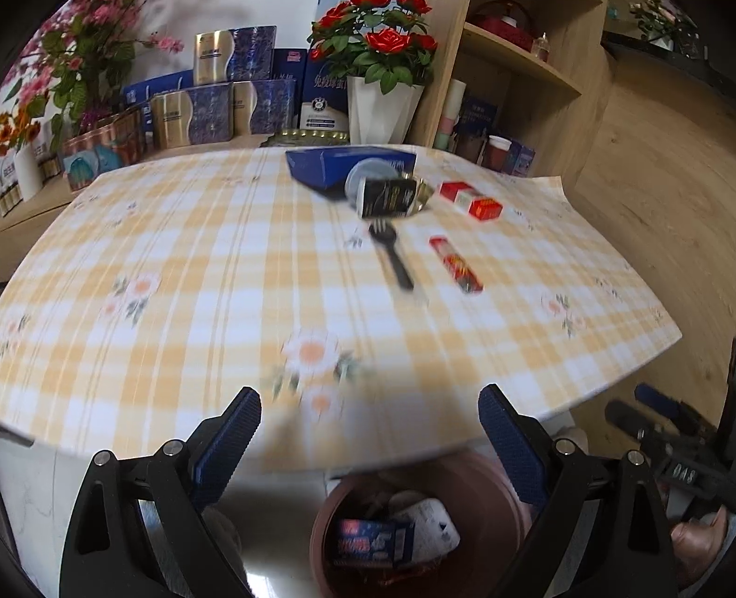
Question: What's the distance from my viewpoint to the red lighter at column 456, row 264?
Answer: 29.2 cm

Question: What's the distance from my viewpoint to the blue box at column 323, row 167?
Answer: 30.2 cm

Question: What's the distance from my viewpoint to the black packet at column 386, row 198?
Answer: 31.4 cm

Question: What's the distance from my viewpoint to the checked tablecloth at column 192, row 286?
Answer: 21.3 cm

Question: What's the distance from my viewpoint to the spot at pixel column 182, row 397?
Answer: 14.8 cm

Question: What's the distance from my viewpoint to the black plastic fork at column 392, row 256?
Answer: 28.3 cm

